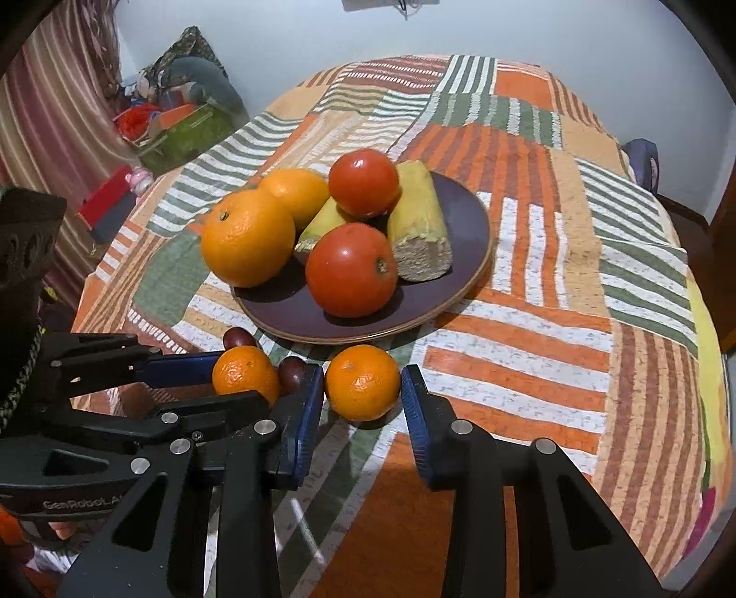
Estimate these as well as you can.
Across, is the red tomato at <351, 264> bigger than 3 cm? yep
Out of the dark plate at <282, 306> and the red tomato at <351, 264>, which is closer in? red tomato
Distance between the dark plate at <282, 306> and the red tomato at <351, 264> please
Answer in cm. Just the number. 7.0
